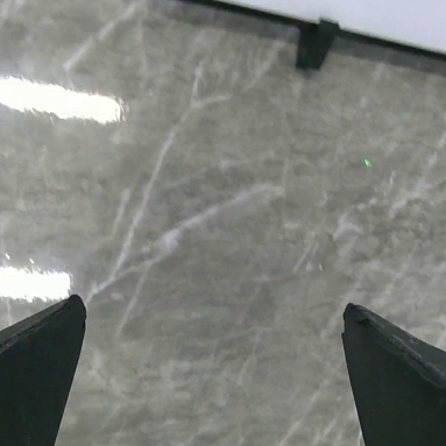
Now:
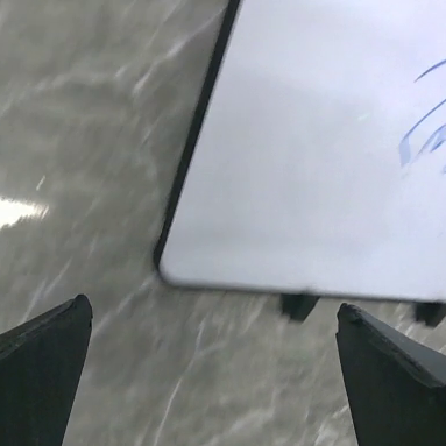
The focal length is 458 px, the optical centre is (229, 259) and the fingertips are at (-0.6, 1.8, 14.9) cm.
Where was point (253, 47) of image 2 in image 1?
out of view
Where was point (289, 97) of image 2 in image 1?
out of view
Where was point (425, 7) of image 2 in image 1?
out of view
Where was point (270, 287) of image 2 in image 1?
[275, 10]
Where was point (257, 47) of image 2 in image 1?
out of view
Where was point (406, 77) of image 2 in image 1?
out of view
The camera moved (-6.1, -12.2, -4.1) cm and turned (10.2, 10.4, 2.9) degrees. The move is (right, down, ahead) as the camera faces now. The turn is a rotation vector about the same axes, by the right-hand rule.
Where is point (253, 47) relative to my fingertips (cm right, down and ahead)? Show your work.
Match in image 1: out of view, so can't triangulate
Estimated depth ≈ 22.9 cm
Right of the camera = (x - centre x) * depth / focal length = (253 - 229) * 22.9 / 458 = 1.2 cm
Down from the camera = (y - centre y) * depth / focal length = (47 - 259) * 22.9 / 458 = -10.6 cm
From the fingertips = (right, down, depth) - fingertips = (1.2, -10.6, 22.9) - (-0.6, 1.8, 14.9) = (1.8, -12.4, 8.0) cm
Is that point where the fingertips would close? no
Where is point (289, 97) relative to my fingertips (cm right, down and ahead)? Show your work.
Match in image 1: out of view, so can't triangulate
Estimated depth ≈ 25.1 cm
Right of the camera = (x - centre x) * depth / focal length = (289 - 229) * 25.1 / 458 = 3.3 cm
Down from the camera = (y - centre y) * depth / focal length = (97 - 259) * 25.1 / 458 = -8.9 cm
From the fingertips = (right, down, depth) - fingertips = (3.3, -8.9, 25.1) - (-0.6, 1.8, 14.9) = (3.9, -10.7, 10.2) cm
Is that point where the fingertips would close? no
